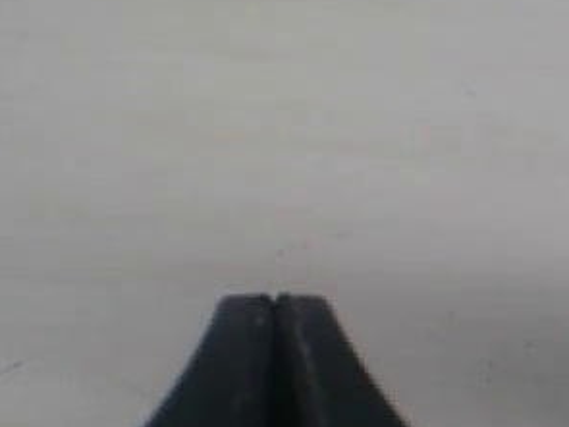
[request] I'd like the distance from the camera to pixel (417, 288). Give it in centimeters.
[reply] 37.1 centimeters.
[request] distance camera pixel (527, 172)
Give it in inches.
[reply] 16.9 inches.
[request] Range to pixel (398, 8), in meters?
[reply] 0.536 meters.
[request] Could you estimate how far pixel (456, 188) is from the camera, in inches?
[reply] 16.4 inches.
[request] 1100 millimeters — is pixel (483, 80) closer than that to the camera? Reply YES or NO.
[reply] YES.
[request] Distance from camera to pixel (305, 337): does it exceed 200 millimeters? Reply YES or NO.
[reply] NO.
